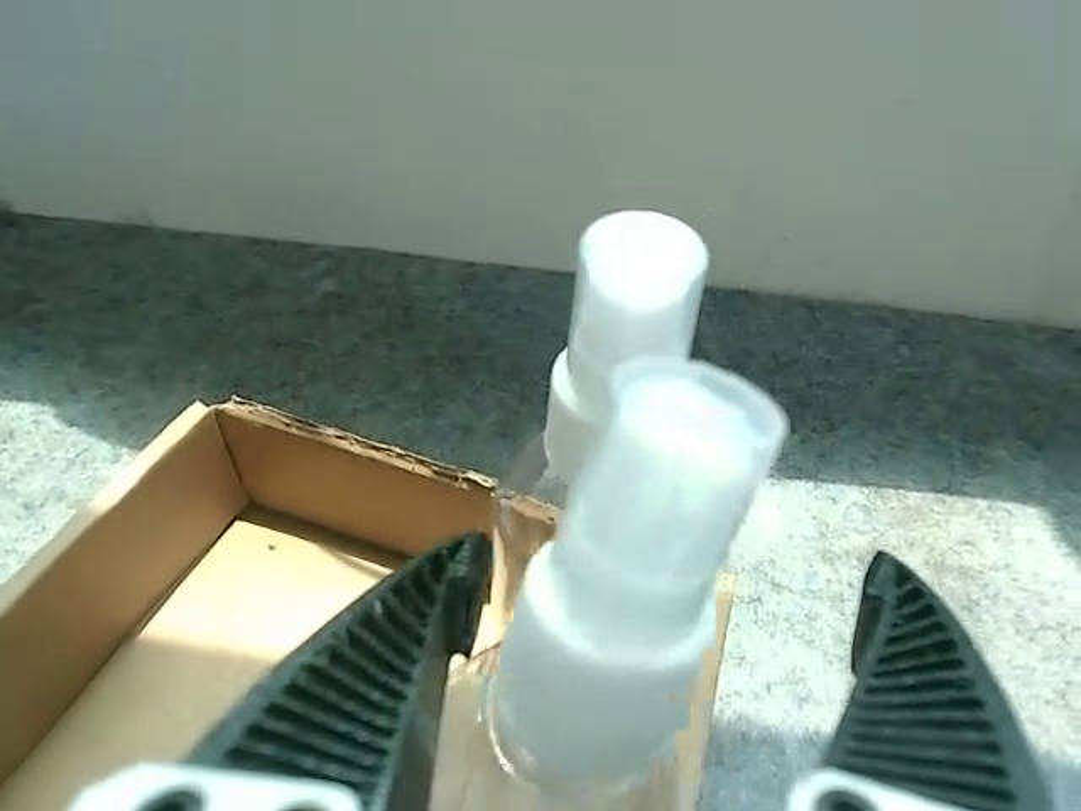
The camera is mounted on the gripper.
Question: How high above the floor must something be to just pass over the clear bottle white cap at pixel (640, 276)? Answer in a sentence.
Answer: The top of the clear bottle white cap at pixel (640, 276) is 0.143 meters above the floor.

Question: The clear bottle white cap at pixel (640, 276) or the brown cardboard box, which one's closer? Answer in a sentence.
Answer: Between the brown cardboard box and the clear bottle white cap at pixel (640, 276), the one that comes first in depth is the clear bottle white cap.

